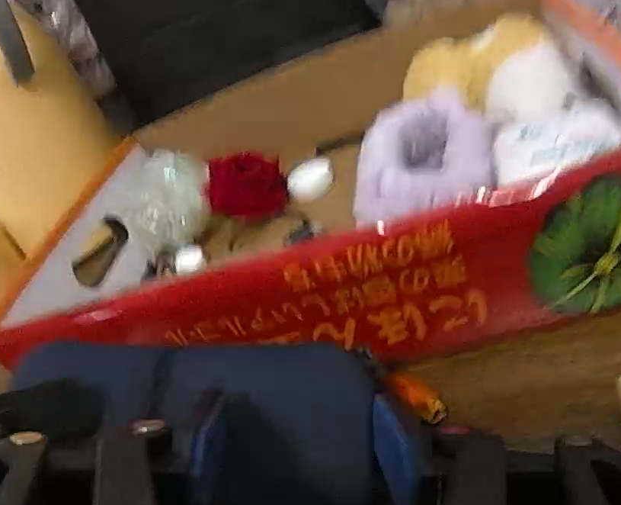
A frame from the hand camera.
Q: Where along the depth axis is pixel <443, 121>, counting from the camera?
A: 25.7 centimetres.
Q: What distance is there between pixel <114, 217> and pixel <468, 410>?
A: 28.0 centimetres.
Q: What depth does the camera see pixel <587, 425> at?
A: 16.2 centimetres.
